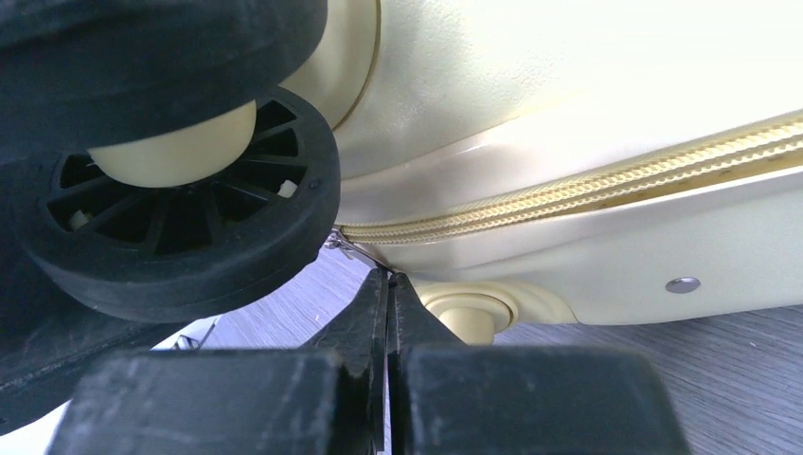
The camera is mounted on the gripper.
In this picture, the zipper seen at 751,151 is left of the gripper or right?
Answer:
Right, no doubt.
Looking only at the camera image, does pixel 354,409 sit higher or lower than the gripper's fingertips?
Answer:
In the camera image, pixel 354,409 appears lower than the gripper's fingertips.
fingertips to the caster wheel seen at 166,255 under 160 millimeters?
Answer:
Yes.
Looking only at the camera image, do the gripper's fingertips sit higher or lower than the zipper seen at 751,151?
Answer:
The gripper's fingertips are lower in the camera image.
